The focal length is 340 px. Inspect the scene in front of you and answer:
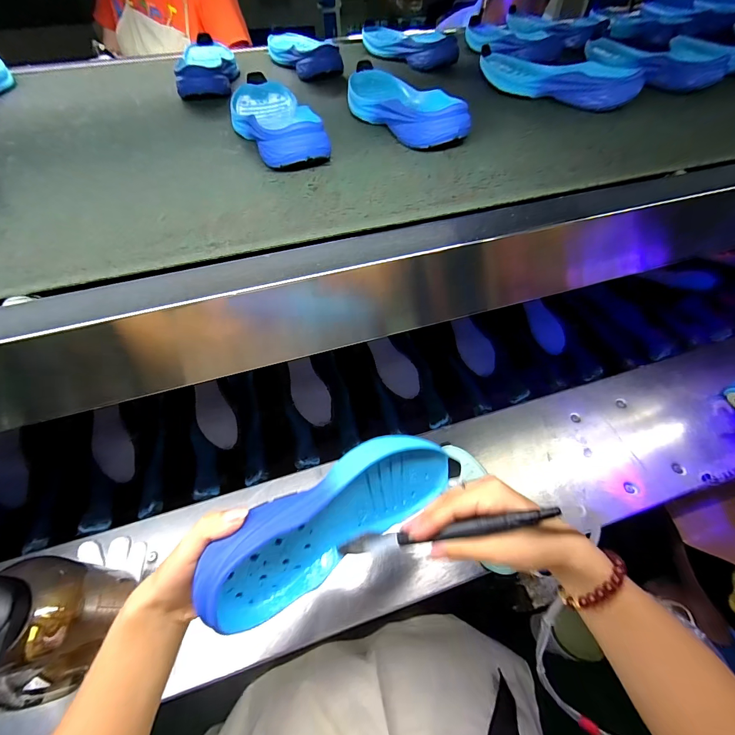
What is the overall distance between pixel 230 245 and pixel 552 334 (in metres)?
0.76

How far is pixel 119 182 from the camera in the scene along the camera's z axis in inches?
15.00

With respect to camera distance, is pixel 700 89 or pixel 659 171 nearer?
pixel 659 171

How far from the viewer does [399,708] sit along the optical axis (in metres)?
0.36

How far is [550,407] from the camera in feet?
2.18

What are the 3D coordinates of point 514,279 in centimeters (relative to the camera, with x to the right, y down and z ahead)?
(36.8, -22.0, 85.1)

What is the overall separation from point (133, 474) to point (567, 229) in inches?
42.35

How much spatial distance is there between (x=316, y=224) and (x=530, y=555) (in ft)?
1.08

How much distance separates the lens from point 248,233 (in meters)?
0.32

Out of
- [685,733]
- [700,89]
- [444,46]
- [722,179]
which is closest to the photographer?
[685,733]

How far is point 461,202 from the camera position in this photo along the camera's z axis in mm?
343

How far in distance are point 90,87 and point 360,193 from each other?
22.62 inches

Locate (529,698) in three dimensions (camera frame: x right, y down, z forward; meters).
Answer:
(0.219, 0.448, 0.459)

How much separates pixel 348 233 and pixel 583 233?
0.76 m

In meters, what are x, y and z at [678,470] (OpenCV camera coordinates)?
(0.559, 0.184, 0.611)

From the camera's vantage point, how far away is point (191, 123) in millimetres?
481

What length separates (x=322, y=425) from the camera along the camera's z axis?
692mm

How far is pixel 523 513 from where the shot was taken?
25.0 centimetres

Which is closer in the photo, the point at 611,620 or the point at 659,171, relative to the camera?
the point at 611,620

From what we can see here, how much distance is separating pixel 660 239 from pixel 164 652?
108.3 cm

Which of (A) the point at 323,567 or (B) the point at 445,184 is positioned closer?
(A) the point at 323,567

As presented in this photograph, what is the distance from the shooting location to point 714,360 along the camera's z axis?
0.71 metres

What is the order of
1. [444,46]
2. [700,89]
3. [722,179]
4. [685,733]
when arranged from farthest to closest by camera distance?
[444,46], [700,89], [722,179], [685,733]
